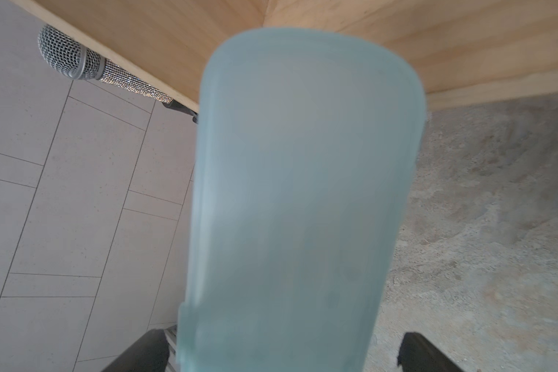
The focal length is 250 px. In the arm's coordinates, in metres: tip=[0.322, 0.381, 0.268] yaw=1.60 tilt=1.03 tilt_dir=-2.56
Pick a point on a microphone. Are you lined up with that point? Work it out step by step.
Microphone: at (67, 55)
Where the gripper would land, going straight down: (432, 316)
Offset right in the image ≈ -0.213 m
Offset up in the image ≈ 0.228 m
Image right, in the arm's axes = (cos(yaw), sin(yaw)) = (cos(1.60), sin(1.60)) = (-0.029, 1.000)
Image up, in the arm's axes = (-sin(yaw), cos(yaw)) = (-1.000, -0.029)
Move = offset right × image right + offset up × image up = -0.213 × (-0.029, 1.000) + 0.228 × (-1.000, -0.029) = (-0.222, -0.220) m
New position = tip + move = (0.322, 0.381) + (-0.222, -0.220) = (0.100, 0.161) m
Distance to move = √((-0.222)² + (-0.220)²) = 0.313 m
Lined up (within 0.02 m)? 0.313 ≥ 0.02, so no
